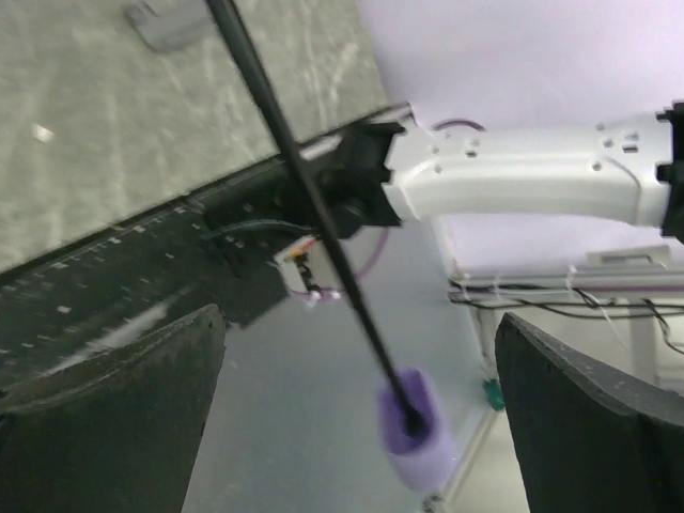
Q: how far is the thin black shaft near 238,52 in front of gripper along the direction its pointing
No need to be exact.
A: 5 cm.
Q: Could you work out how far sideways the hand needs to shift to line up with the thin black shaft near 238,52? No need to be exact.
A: Left by 4 cm.
